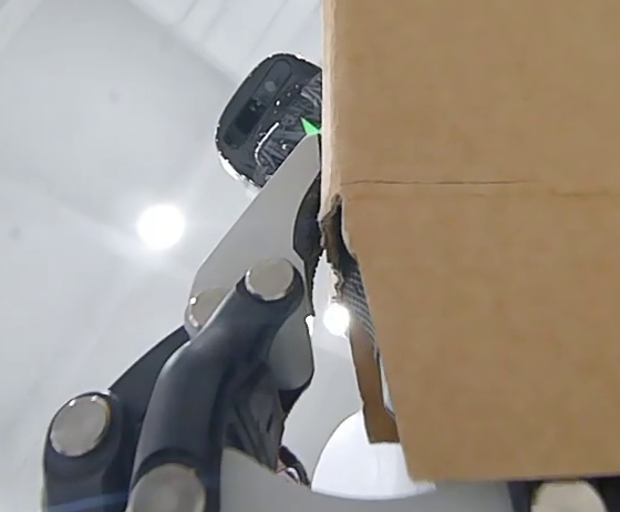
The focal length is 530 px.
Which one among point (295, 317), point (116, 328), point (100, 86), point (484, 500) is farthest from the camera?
point (116, 328)

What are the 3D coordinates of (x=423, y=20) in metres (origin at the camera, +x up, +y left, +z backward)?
(0.040, -0.018, -0.085)

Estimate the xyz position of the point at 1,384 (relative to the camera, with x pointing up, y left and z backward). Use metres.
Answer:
(-1.057, 2.605, -5.060)

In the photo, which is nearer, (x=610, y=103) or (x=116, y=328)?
(x=610, y=103)

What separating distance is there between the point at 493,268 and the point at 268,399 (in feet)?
0.14

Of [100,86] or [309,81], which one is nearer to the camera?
[309,81]

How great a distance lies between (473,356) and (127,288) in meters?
5.15

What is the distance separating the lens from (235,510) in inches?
2.68

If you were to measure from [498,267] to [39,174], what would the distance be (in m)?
5.11

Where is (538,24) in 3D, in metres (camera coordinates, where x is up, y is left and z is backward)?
(0.038, -0.038, -0.081)

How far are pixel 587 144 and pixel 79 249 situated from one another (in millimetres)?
5145

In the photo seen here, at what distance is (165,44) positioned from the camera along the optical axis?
4.31 metres

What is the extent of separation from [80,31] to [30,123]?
33.40 inches

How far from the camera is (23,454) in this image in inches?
209.01

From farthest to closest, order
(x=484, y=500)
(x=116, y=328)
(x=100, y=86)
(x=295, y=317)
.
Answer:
(x=116, y=328)
(x=100, y=86)
(x=295, y=317)
(x=484, y=500)

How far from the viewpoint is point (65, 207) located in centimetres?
470.1

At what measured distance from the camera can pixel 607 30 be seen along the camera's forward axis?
79mm

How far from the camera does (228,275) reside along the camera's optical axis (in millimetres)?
100

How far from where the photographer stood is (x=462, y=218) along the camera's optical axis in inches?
2.91

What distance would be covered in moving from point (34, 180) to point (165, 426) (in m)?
5.12

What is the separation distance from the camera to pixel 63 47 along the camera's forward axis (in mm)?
4299

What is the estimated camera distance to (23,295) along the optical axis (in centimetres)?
486.2
